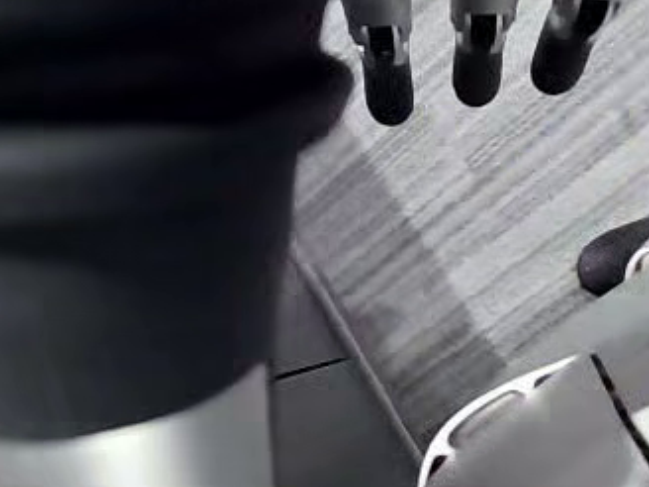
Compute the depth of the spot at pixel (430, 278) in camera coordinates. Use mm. around 662 mm
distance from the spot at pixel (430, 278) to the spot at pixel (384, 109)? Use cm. around 50.2 cm
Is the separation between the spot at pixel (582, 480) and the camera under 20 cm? yes
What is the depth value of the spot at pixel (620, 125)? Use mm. around 566 mm
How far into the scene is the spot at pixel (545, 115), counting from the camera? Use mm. around 604 mm
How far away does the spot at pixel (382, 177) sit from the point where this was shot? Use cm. around 69.8 cm
